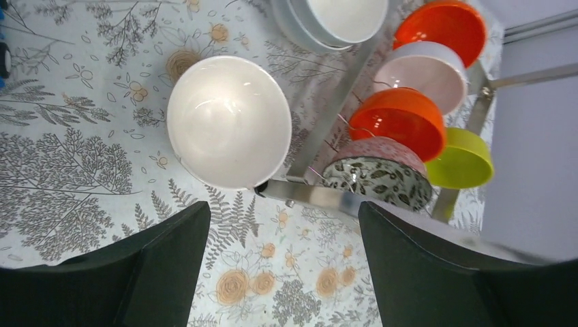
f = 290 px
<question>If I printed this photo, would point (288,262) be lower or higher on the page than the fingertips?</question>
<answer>Point (288,262) is lower in the photo.</answer>
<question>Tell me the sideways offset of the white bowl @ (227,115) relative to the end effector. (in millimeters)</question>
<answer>That's 65 millimeters left.</answer>
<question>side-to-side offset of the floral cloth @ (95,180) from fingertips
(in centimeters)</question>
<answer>16.6 centimeters left, more or less.</answer>
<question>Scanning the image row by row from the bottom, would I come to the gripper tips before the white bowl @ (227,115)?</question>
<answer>Yes.</answer>
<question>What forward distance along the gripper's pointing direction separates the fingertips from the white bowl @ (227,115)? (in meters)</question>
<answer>Estimated 0.162 meters.</answer>
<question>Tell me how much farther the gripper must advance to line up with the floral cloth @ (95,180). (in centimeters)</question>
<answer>The floral cloth @ (95,180) is 6.9 centimeters ahead.</answer>
